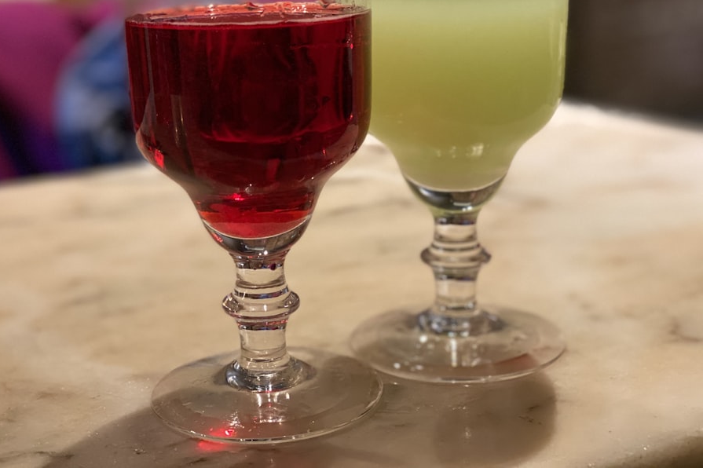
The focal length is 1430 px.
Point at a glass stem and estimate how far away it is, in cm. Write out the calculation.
Pixel: (455, 261)
Edge pixels: (454, 192), (457, 335)
Span in the image = sqrt((457 - 454)^2 + (335 - 192)^2) = 143 px
Physical span: about 4.7 cm
Distance from the camera = focal length * physical span / span in the image = 1430 * 4.7 / 143 = 47.0 cm
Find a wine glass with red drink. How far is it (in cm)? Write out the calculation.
Pixel: (254, 193)
Edge pixels: (245, 5), (267, 441)
Span in the image = sqrt((267 - 245)^2 + (441 - 5)^2) = 437 px
Physical span: about 12.4 cm
Distance from the camera = focal length * physical span / span in the image = 1430 * 12.4 / 437 = 40.6 cm
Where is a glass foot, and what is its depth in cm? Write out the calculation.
Pixel: (272, 410)
Edge pixels: (152, 407), (380, 393)
Span in the image = sqrt((380 - 152)^2 + (407 - 393)^2) = 228 px
Physical span: about 6.8 cm
Distance from the camera = focal length * physical span / span in the image = 1430 * 6.8 / 228 = 42.6 cm
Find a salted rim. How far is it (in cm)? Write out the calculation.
Pixel: (247, 14)
Edge pixels: (125, 19), (367, 9)
Span in the image = sqrt((367 - 125)^2 + (19 - 9)^2) = 242 px
Physical span: about 6.9 cm
Distance from the camera = focal length * physical span / span in the image = 1430 * 6.9 / 242 = 40.8 cm
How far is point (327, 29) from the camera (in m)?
0.396
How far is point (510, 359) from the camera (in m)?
0.447
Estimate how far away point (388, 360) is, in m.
0.453
